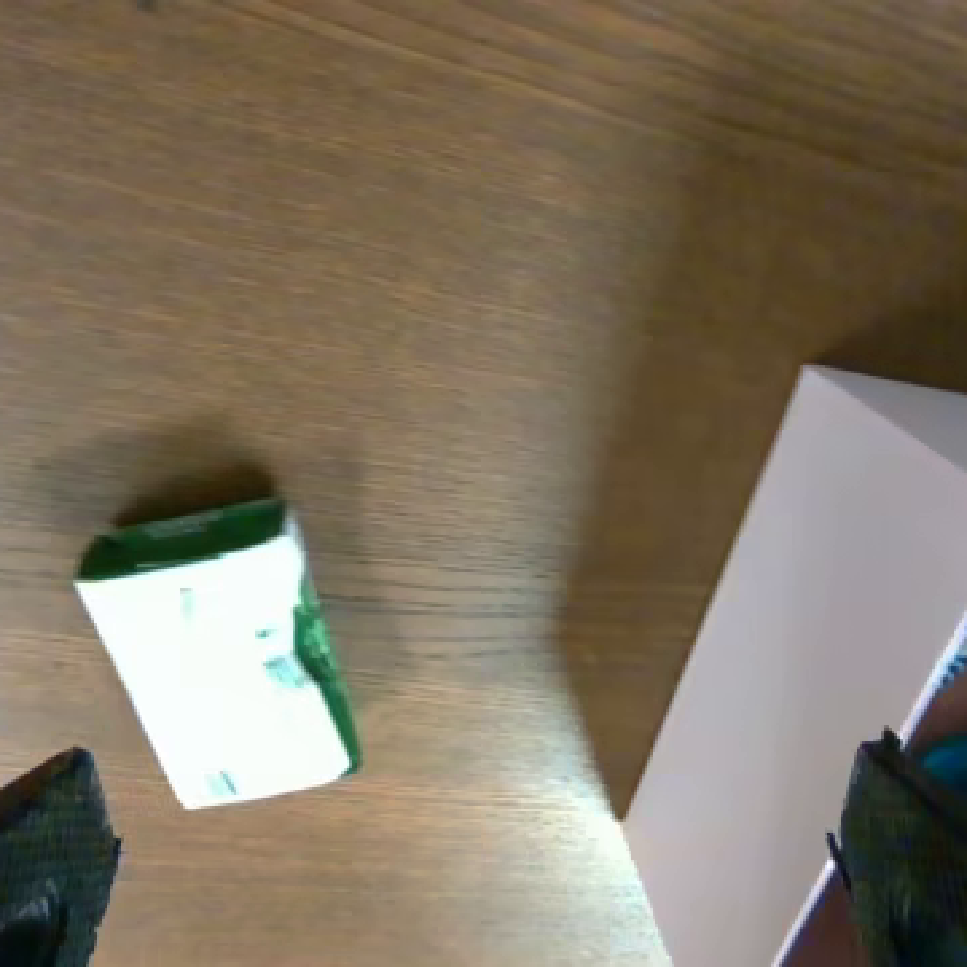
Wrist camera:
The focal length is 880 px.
Estimate how far from the lens the green-and-white box is. Roughly is fine. Use a full sentence.
The distance from the camera to the green-and-white box is 228 millimeters.

I need the width of the green-and-white box. Roughly is fine. Use a full sentence.
The estimated width of the green-and-white box is 57 millimeters.

